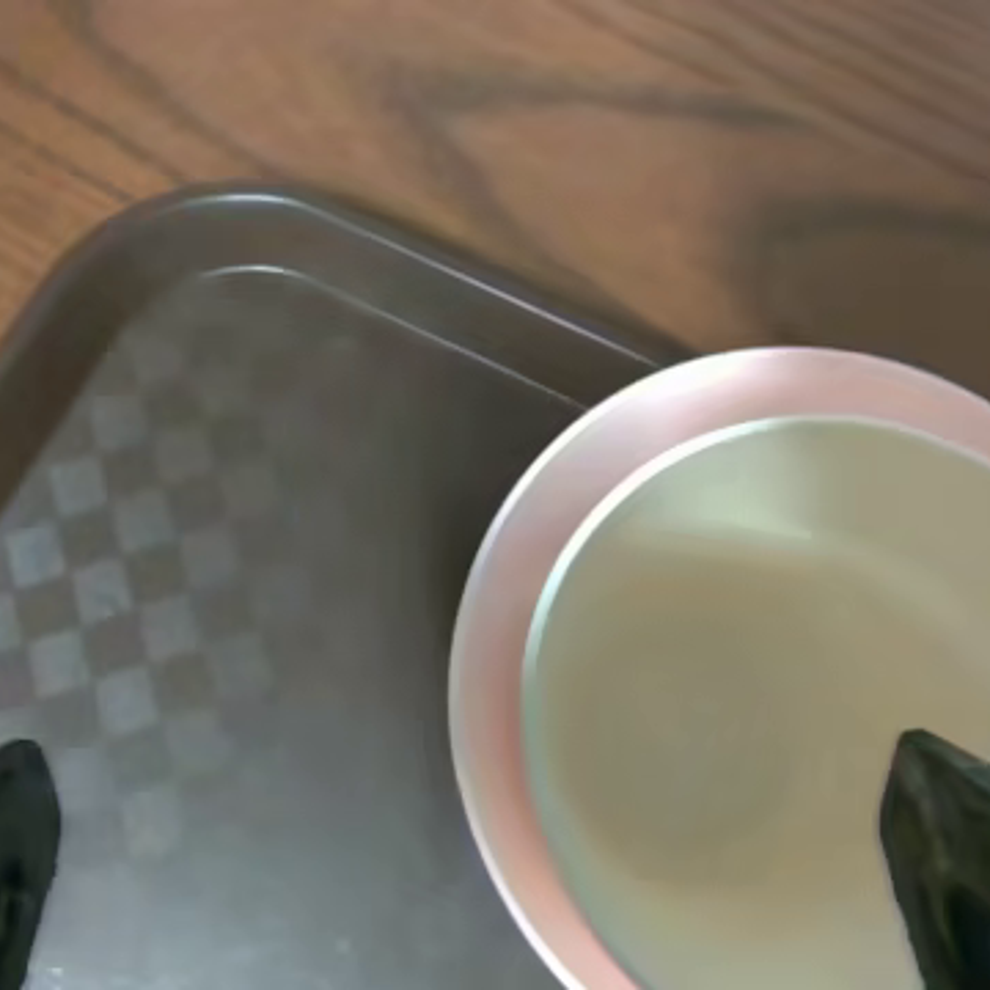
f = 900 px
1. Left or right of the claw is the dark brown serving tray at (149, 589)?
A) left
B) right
A
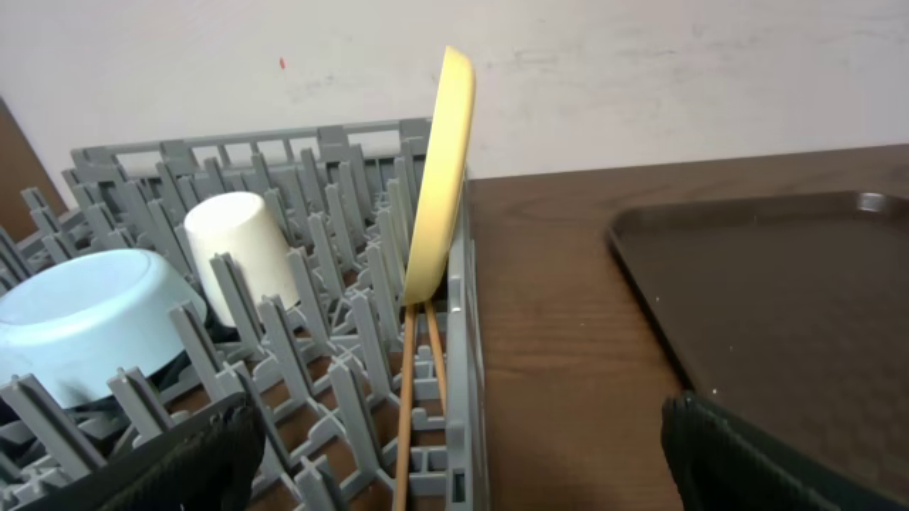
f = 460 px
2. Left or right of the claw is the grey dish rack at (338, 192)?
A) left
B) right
A
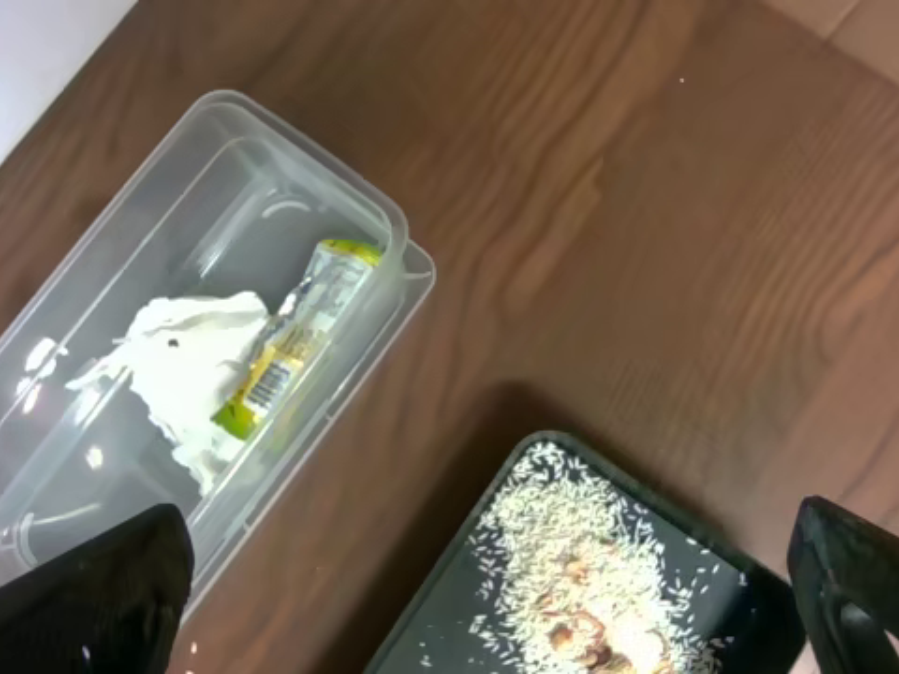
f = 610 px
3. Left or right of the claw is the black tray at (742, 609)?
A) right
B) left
A
